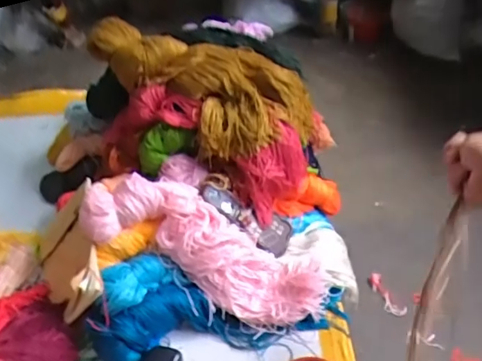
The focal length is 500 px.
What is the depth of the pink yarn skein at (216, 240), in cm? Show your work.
Edge pixels: (88, 187), (320, 313)
Actual size ≈ 39.4 cm
Size in the image = √((320 - 88)² + (313 - 187)²) = 264 px
Depth = focal length · actual size / size in the image = 500 · 39.4 / 264 = 74.6 cm
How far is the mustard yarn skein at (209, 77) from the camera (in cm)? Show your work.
Edge pixels: (91, 53), (312, 107)
Actual size ≈ 37.6 cm
Size in the image = √((312 - 91)² + (107 - 53)²) = 228 px
Depth = focal length · actual size / size in the image = 500 · 37.6 / 228 = 82.5 cm
